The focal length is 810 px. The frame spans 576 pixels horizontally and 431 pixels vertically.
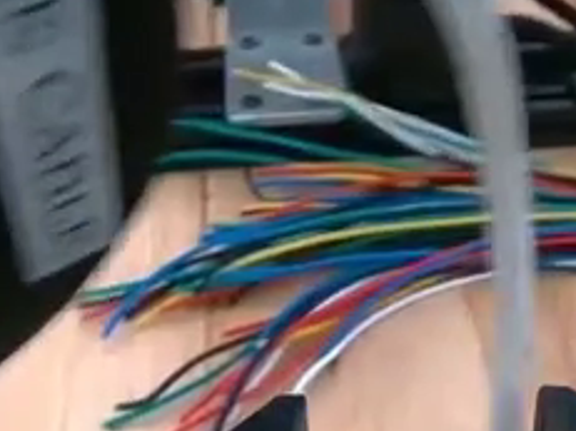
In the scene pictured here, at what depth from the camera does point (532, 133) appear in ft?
1.110

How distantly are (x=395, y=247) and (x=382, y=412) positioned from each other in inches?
2.68

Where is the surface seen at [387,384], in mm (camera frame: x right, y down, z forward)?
(31, 53, 247)

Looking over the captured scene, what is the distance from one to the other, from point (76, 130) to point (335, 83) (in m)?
0.287

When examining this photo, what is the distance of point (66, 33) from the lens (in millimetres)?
63

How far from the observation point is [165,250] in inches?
12.01

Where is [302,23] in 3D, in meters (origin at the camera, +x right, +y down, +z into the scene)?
(0.008, -0.091, 0.395)

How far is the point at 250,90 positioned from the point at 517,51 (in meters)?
0.126

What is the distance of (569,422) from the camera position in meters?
0.089

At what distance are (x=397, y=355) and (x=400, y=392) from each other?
0.051ft

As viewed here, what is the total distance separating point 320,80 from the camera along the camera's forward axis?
0.346 m

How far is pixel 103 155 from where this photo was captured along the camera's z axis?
0.072 metres

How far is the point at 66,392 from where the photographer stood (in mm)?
252

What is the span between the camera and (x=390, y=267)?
27.8cm

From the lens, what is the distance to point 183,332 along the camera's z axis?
27.0 centimetres

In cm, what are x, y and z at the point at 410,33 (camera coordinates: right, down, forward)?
(5.0, -7.2, 32.7)

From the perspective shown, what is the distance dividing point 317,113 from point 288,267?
0.079 meters

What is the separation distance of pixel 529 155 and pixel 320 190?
9.4cm
